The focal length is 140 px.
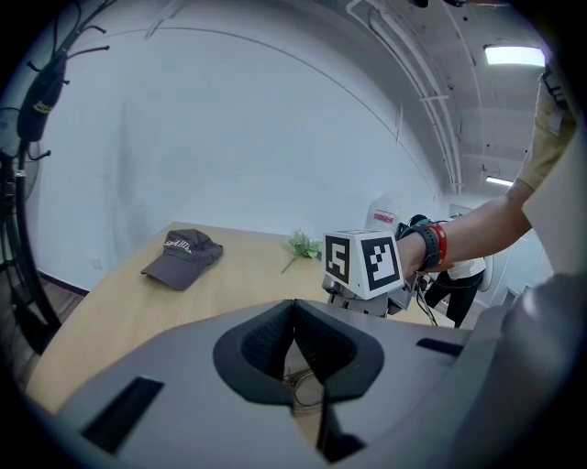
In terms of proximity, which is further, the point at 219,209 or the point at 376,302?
the point at 219,209

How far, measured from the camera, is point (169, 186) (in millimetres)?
676

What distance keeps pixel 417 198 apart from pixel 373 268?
11.515 feet

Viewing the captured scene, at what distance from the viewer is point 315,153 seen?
3.552ft

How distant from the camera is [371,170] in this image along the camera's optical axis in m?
1.45

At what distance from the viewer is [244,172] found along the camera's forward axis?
2.877ft

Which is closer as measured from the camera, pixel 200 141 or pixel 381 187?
pixel 200 141

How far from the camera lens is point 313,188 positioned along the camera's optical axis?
1.16 m

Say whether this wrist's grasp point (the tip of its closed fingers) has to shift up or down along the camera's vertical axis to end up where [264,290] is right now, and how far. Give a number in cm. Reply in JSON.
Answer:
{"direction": "down", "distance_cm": 10.8}

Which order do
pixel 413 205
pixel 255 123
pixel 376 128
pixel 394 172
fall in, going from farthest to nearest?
pixel 413 205, pixel 394 172, pixel 376 128, pixel 255 123

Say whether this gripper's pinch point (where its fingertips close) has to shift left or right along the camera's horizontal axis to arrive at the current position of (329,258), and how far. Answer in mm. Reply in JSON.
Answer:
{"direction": "right", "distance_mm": 39}

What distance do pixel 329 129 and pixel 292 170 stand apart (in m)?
0.57

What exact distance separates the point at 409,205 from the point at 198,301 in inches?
125.34

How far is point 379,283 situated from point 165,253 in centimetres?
43.8

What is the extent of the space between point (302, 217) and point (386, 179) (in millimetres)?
1424

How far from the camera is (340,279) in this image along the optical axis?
0.515ft

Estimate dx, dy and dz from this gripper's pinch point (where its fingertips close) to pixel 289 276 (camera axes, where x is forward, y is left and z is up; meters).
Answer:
(0.365, 0.025, -0.104)

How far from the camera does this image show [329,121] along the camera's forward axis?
1.06 m

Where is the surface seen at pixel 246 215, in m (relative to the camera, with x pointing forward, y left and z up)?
(0.957, 0.342, 0.114)

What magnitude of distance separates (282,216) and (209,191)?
1.843ft

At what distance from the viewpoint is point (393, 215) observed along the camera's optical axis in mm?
1400

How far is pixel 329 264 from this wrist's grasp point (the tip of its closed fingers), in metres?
0.08

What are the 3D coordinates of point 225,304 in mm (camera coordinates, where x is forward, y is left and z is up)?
(267, 152, -161)

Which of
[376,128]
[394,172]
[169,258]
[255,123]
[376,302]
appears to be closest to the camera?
[376,302]

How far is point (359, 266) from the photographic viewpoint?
0.425 ft

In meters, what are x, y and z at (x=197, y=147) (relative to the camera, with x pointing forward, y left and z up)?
(0.694, 0.612, 0.539)

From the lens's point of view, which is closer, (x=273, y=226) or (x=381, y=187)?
(x=273, y=226)
